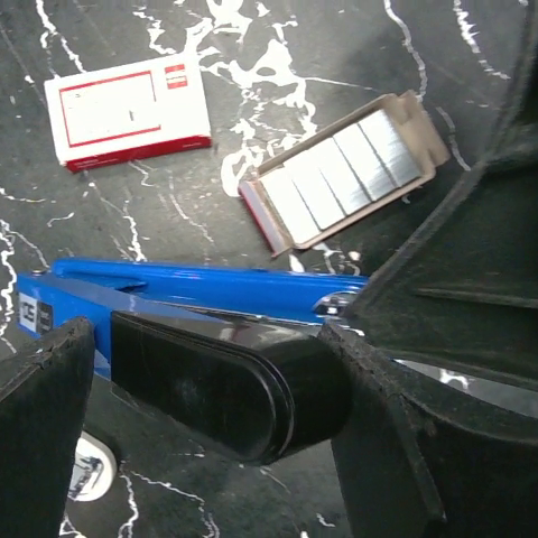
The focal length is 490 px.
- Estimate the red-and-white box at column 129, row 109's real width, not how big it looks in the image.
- 1.6 inches
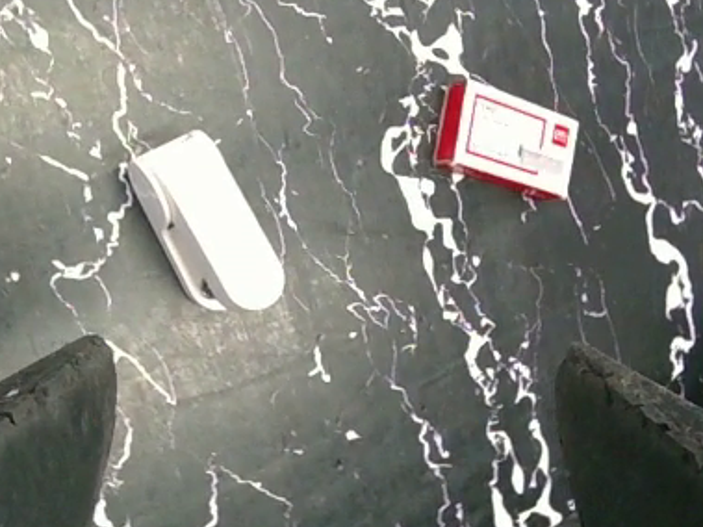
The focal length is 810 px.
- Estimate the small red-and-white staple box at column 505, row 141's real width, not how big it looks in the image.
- 1.6 inches
